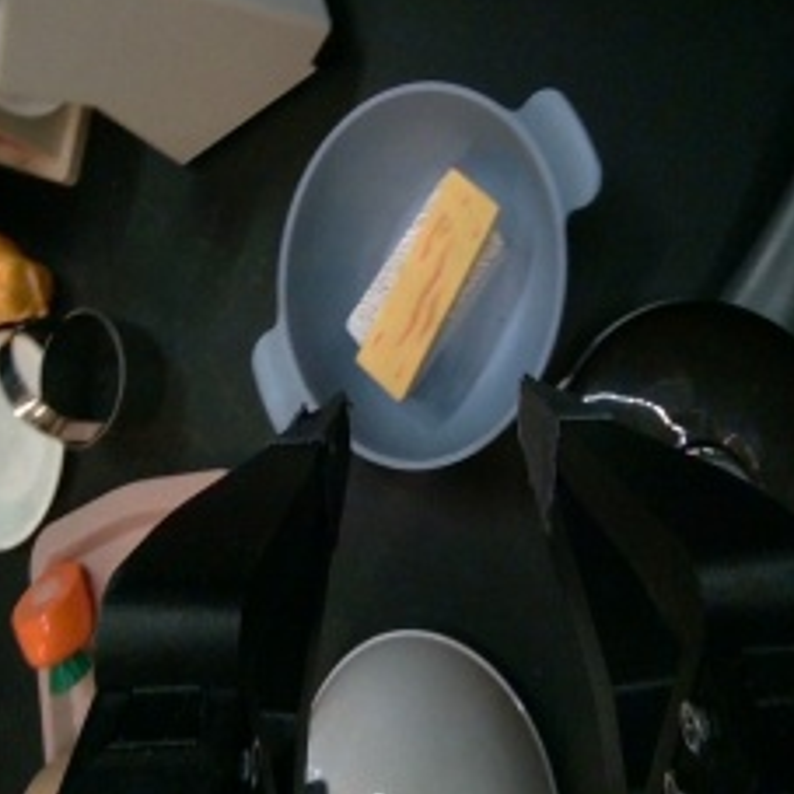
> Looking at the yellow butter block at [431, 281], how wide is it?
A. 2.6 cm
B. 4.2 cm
A. 2.6 cm
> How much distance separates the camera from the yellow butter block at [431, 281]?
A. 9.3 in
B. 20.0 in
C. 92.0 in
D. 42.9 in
A. 9.3 in
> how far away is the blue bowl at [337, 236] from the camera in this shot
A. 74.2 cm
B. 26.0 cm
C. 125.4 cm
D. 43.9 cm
B. 26.0 cm
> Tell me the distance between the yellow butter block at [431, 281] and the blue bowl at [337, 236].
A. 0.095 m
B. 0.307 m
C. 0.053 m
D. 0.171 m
C. 0.053 m
